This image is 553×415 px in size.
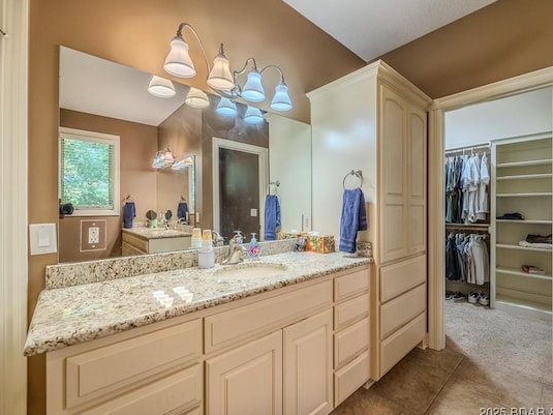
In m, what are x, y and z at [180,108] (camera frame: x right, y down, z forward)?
(-0.56, -0.59, 1.65)

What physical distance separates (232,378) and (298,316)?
399mm

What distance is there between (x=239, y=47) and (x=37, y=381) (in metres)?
2.05

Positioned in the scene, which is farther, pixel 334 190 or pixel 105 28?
pixel 334 190

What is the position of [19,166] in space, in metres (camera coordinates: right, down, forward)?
(-1.03, -0.17, 1.17)

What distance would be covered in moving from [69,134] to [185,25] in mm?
836

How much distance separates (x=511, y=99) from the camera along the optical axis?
10.2 ft

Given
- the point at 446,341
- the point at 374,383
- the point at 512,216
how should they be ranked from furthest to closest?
the point at 512,216, the point at 446,341, the point at 374,383

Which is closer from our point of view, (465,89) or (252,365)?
(252,365)

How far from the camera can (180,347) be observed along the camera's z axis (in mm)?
988

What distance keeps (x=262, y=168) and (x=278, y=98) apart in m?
0.51

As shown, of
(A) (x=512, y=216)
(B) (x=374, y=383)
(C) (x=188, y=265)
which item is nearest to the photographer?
(C) (x=188, y=265)

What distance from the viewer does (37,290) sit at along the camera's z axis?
4.03ft

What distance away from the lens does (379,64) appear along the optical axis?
5.74ft

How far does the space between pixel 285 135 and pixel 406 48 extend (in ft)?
5.24

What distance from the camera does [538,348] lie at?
89.3 inches

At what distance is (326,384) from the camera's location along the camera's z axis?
4.90ft

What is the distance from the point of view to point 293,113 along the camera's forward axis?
7.15 feet

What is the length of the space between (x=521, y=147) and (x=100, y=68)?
4.39 meters

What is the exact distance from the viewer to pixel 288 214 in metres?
2.17

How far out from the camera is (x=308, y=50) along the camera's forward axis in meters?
2.28

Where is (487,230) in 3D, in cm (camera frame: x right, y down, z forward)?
(283, 30, 342)
